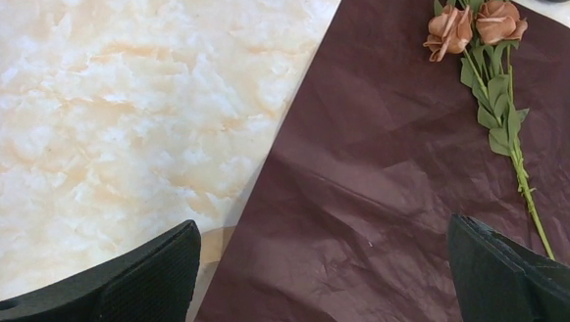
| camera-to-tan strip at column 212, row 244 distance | 346 millimetres |
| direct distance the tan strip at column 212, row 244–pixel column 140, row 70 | 156 millimetres |
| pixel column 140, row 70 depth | 368 millimetres |
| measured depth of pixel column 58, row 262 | 331 millimetres |
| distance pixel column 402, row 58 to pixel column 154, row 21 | 226 millimetres |
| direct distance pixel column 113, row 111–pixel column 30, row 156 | 68 millimetres |
